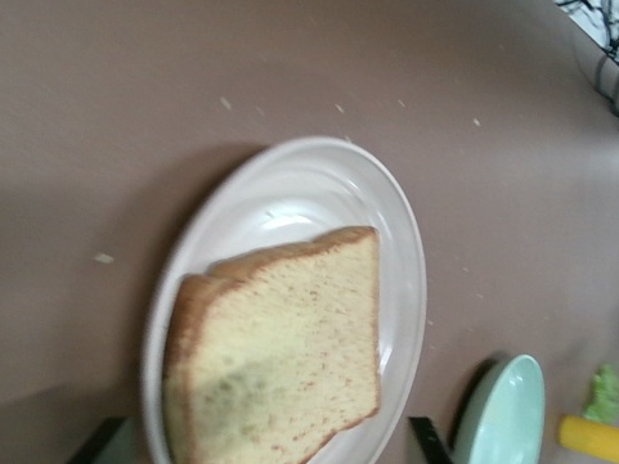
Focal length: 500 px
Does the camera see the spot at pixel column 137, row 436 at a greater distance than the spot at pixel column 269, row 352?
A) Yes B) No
B) No
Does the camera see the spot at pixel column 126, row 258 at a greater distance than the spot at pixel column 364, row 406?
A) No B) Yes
A) No
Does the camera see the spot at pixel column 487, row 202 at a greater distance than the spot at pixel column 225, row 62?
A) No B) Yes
B) Yes
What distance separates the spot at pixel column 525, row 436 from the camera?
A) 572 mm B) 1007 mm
A) 572 mm
